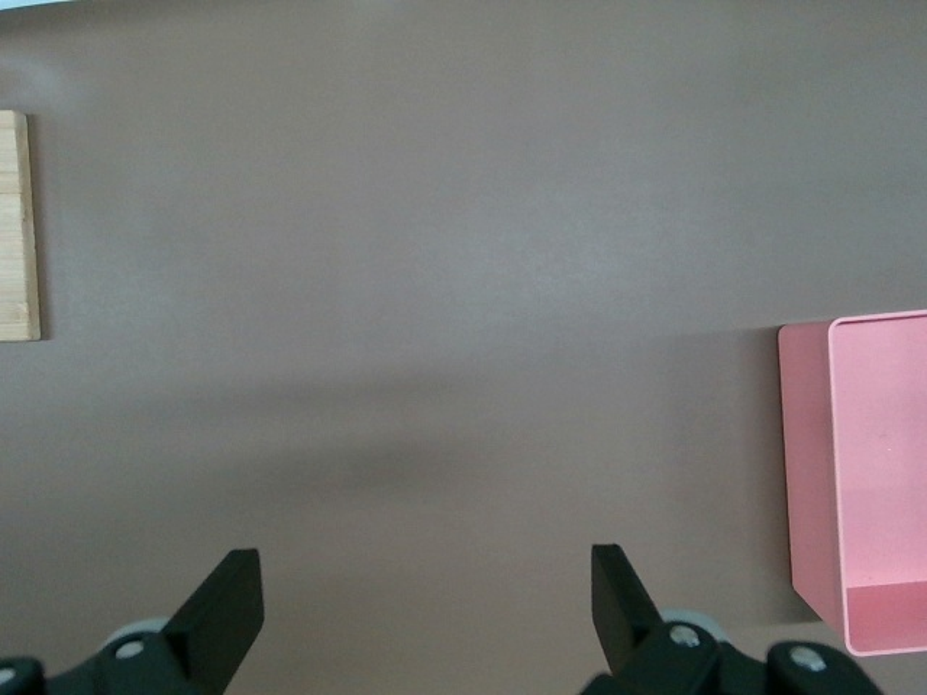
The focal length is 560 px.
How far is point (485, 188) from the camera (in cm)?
59.2
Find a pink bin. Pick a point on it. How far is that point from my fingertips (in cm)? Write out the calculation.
Where the fingertips would meet: at (430, 553), depth: about 16.4 cm
Pink bin: at (855, 372), depth: about 60.1 cm
Forward = object depth - fingertip depth = 60.1 - 16.4 = 43.7 cm
Right of the fingertips: about 43.1 cm
Down from the fingertips: about -3.5 cm
Straight-line distance = sqrt(forward^2 + right^2 + down^2) = sqrt(43.7^2 + 43.1^2 + (-3.5)^2) = 61.5 cm
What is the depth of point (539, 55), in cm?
58.3
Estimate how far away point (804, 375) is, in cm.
55.7
